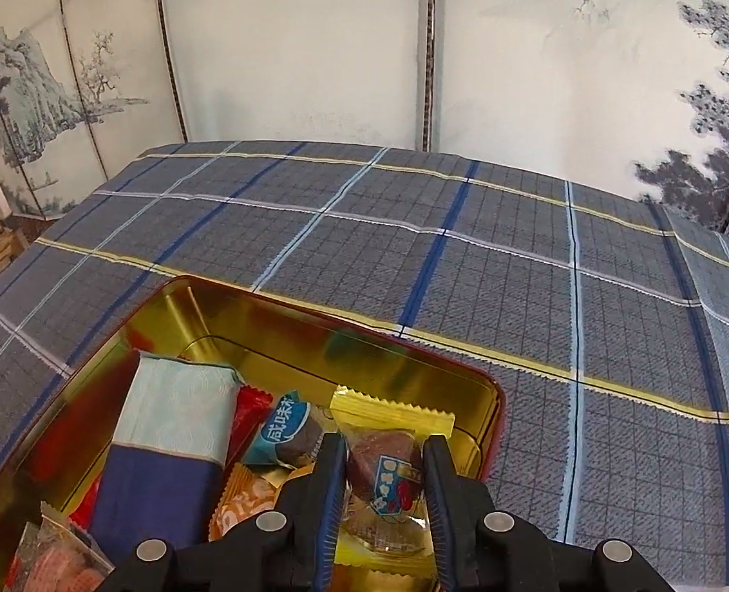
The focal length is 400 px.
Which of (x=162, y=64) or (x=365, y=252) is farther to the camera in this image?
(x=162, y=64)

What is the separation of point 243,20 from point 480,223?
0.55 m

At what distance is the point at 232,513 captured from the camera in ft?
0.39

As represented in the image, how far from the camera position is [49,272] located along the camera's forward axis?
31.0 centimetres

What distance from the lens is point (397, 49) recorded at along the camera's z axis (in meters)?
0.50

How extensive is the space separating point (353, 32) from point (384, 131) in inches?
6.74

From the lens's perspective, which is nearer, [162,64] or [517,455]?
[517,455]

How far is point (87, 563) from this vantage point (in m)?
0.09

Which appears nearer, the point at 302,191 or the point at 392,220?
the point at 392,220

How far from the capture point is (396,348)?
15.6 centimetres

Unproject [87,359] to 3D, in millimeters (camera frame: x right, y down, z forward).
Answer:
(-134, 26, 155)

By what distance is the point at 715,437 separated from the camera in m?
0.15

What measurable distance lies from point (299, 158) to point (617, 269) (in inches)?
13.64

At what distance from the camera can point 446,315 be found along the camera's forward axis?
0.23 metres

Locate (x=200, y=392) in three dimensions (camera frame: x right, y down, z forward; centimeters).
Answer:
(-7.4, 4.2, 16.3)

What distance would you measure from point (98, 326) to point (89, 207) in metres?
0.27

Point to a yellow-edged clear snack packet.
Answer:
(389, 474)

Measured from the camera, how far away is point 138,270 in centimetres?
29.0
